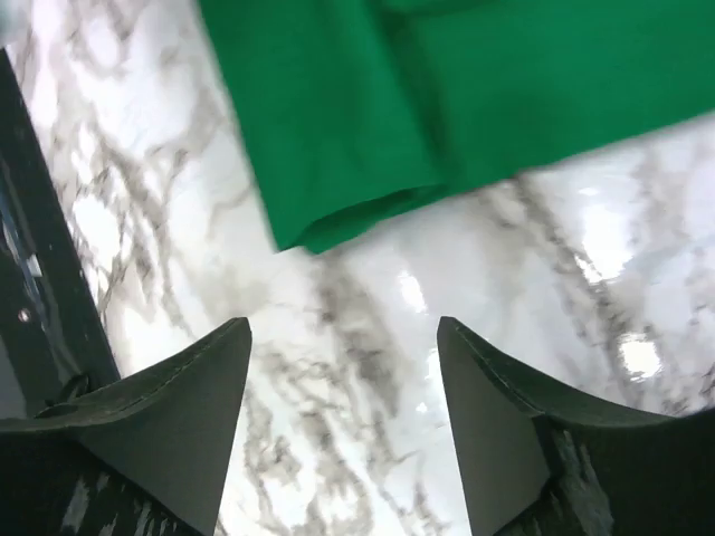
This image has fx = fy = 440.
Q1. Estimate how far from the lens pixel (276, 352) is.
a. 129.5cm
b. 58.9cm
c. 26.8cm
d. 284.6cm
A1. c

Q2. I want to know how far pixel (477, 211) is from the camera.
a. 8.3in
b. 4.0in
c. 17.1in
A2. a

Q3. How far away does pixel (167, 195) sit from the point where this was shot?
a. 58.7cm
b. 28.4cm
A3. b

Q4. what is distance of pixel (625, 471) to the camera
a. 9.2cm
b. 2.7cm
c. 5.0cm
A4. c

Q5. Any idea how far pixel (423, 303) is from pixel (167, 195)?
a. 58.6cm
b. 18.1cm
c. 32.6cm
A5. b

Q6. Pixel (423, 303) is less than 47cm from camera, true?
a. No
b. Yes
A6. b

